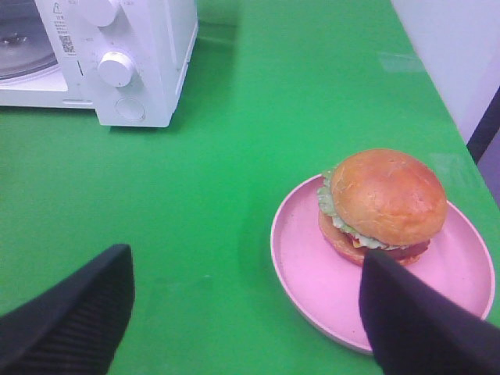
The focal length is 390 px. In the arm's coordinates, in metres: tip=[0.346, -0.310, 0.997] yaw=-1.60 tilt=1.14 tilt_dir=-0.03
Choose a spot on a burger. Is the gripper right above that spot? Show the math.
Burger: at (386, 198)
Spot straight below the gripper: below the image
Gap right in the image ≈ 0.126 m
Gap up in the image ≈ 0.160 m
Image right, in the arm's axes = (cos(yaw), sin(yaw)) = (cos(-1.60), sin(-1.60)) = (-0.029, -1.000)
Image up, in the arm's axes = (-sin(yaw), cos(yaw)) = (1.000, -0.029)
Move = gap right · image right + gap up · image up = 0.126 · (-0.029, -1.000) + 0.160 · (1.000, -0.029) = (0.156, -0.131) m
New position = tip + move = (0.346, -0.310) + (0.156, -0.131) = (0.502, -0.441) m
Distance to move = √(0.156² + (-0.131)²) = 0.204 m
Lined up (within 0.02 m)? 0.204 ≥ 0.02, so no
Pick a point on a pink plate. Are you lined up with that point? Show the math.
Pink plate: at (312, 270)
Spot straight below the gripper: below the image
Gap right in the image ≈ 0.072 m
Gap up in the image ≈ 0.136 m
Image right, in the arm's axes = (cos(yaw), sin(yaw)) = (cos(-1.60), sin(-1.60)) = (-0.029, -1.000)
Image up, in the arm's axes = (-sin(yaw), cos(yaw)) = (1.000, -0.029)
Move = gap right · image right + gap up · image up = 0.072 · (-0.029, -1.000) + 0.136 · (1.000, -0.029) = (0.134, -0.076) m
New position = tip + move = (0.346, -0.310) + (0.134, -0.076) = (0.480, -0.386) m
Distance to move = √(0.134² + (-0.076)²) = 0.154 m
Lined up (within 0.02 m)? 0.154 ≥ 0.02, so no
